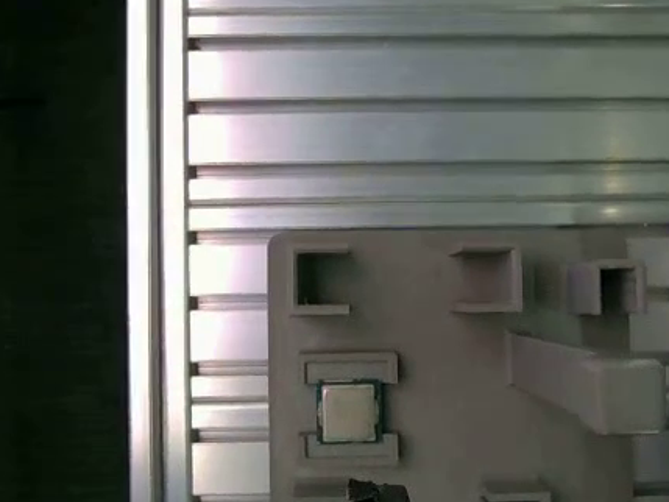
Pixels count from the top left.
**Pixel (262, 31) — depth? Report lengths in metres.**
0.386

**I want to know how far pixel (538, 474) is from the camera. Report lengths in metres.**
0.364

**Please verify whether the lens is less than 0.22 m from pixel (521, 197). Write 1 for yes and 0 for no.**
0

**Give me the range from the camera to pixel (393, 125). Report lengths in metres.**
0.383

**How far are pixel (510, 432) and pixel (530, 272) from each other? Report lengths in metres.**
0.097

